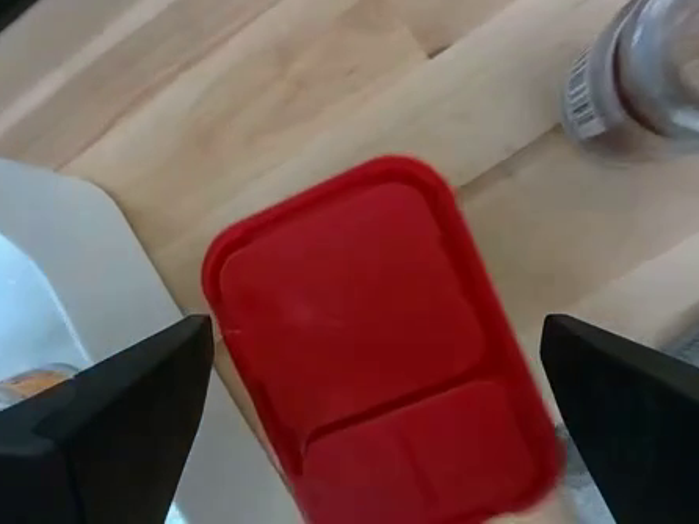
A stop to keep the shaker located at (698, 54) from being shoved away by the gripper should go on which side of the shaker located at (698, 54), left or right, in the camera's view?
right
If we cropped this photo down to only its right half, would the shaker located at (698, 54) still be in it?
yes
